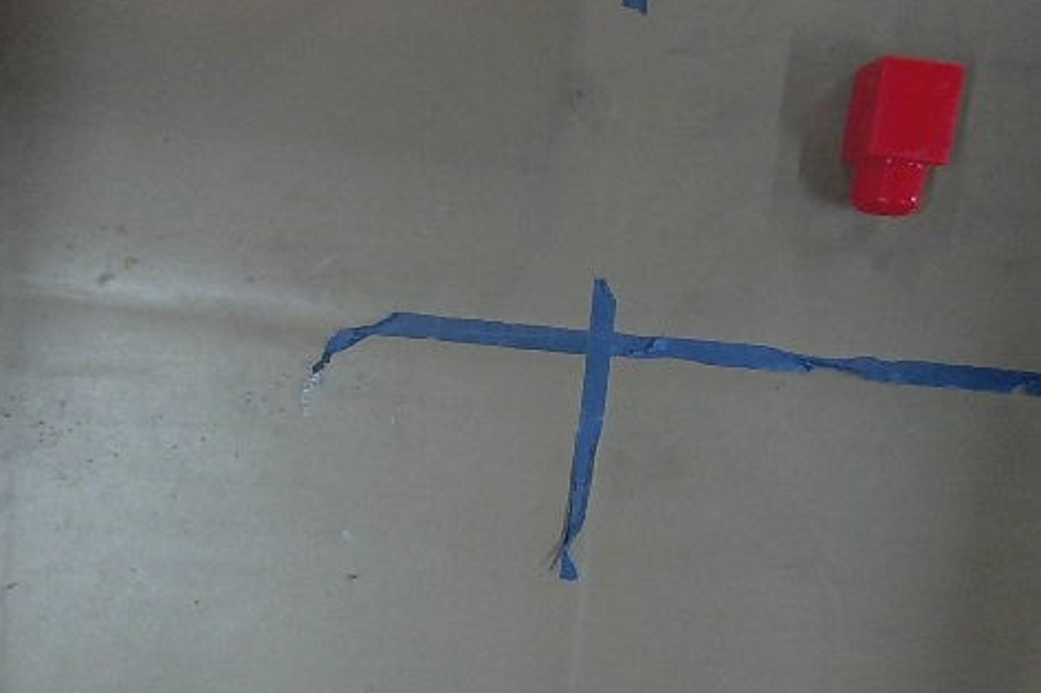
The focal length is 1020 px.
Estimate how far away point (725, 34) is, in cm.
41.2
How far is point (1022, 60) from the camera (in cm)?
41.2
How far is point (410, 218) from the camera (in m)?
0.422
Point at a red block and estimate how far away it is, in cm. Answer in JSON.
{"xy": [903, 130], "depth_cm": 38.4}
